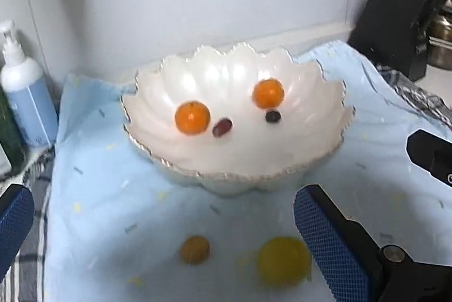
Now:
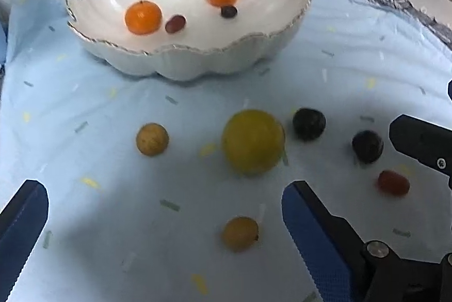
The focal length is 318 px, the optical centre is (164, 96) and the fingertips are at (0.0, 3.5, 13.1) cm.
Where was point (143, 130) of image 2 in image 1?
[189, 241]
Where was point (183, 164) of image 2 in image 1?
[221, 273]
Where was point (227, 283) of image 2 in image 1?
out of view
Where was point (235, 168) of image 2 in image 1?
[265, 282]
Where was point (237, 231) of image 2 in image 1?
out of view
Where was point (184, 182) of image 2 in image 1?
[221, 290]
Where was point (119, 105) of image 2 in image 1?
[167, 209]
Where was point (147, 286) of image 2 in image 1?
out of view
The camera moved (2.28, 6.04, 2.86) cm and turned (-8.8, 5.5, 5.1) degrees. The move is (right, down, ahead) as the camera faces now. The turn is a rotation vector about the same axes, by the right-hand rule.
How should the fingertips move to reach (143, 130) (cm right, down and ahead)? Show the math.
Same point in image 1: (189, 241)
Lens distortion: too large to triangulate
Depth ≈ 25.4 cm
Right of the camera = (x - centre x) × depth / focal length = (143 - 164) × 25.4 / 318 = -1.7 cm
Down from the camera = (y - centre y) × depth / focal length = (130 - 96) × 25.4 / 318 = 2.7 cm
From the fingertips = (right, down, depth) - fingertips = (-1.7, 2.7, 25.4) - (0.0, 3.5, 13.1) = (-1.7, -0.8, 12.3) cm
Would closing now pinch that exact spot? no
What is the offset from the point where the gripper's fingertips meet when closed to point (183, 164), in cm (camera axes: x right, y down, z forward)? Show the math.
Same point in image 1: (221, 273)
Lens distortion: too large to triangulate
Depth ≈ 24.7 cm
Right of the camera = (x - centre x) × depth / focal length = (183 - 164) × 24.7 / 318 = 1.5 cm
Down from the camera = (y - centre y) × depth / focal length = (164 - 96) × 24.7 / 318 = 5.3 cm
From the fingertips = (right, down, depth) - fingertips = (1.5, 5.3, 24.7) - (0.0, 3.5, 13.1) = (1.5, 1.8, 11.6) cm
Would closing now pinch that exact spot? no
